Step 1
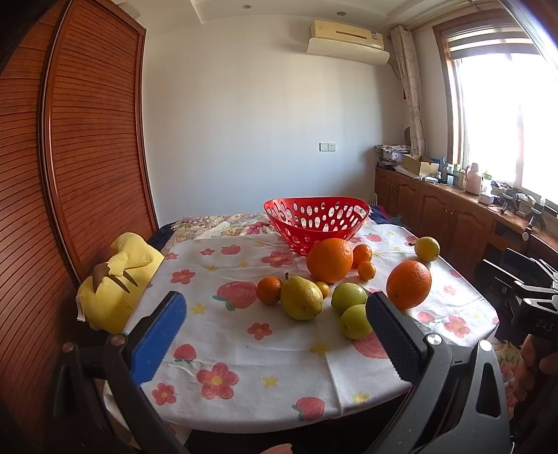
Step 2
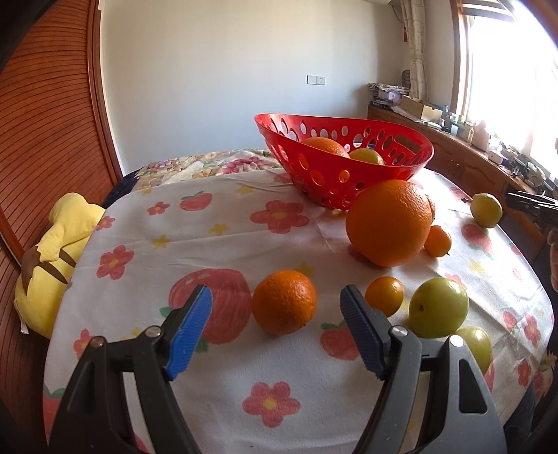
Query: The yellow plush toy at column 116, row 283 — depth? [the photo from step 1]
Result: 46.0cm
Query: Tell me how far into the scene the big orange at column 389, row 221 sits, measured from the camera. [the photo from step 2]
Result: 15.3cm
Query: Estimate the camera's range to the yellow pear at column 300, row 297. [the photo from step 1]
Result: 28.9cm
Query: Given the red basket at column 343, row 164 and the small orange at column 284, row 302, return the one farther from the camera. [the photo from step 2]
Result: the red basket
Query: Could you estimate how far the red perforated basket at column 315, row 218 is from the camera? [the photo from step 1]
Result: 59.4cm
